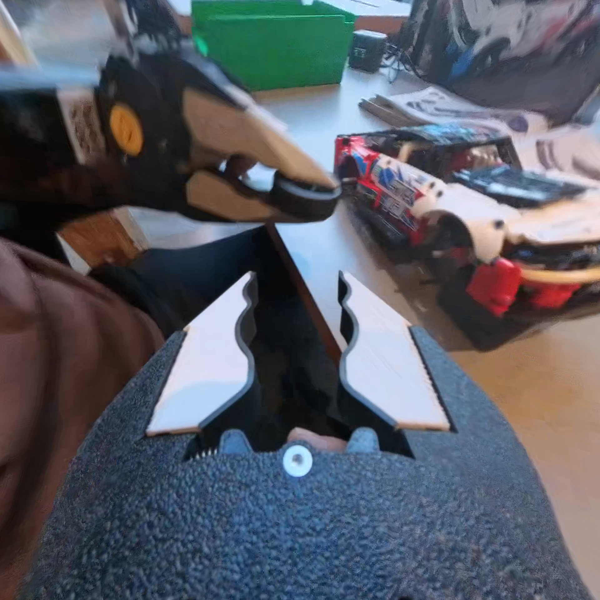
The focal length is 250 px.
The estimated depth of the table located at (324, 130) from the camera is 422 millimetres.
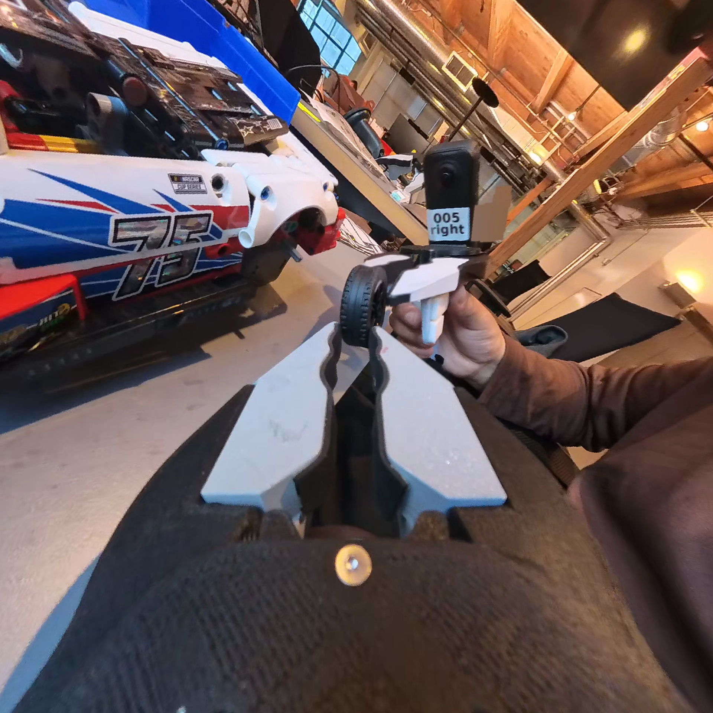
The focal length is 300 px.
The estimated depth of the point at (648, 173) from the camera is 4496 millimetres.
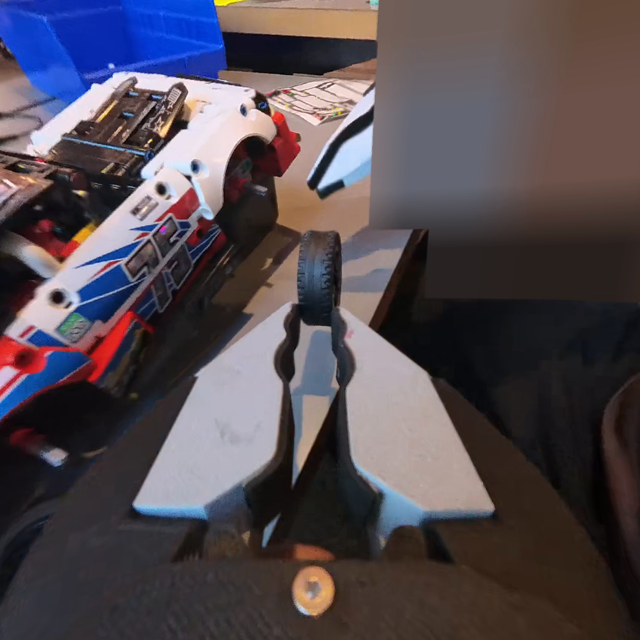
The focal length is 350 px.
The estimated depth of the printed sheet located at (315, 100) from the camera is 510 millimetres.
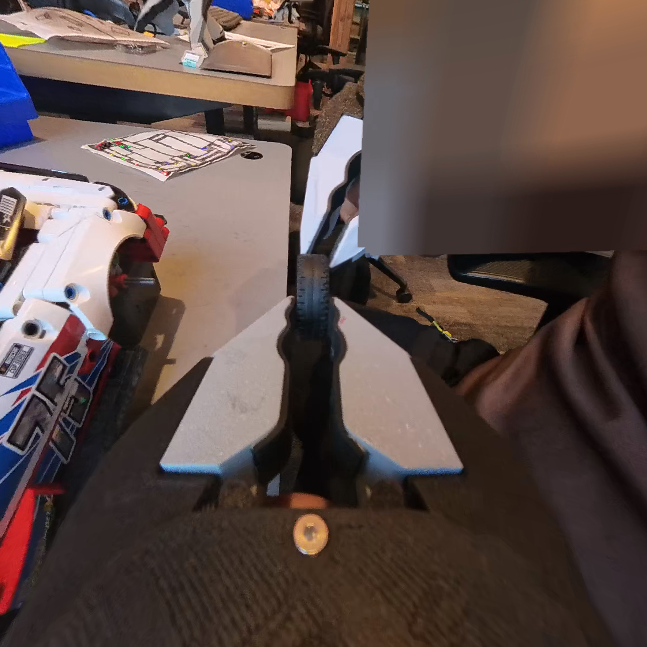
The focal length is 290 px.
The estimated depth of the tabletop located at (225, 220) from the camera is 327 millimetres.
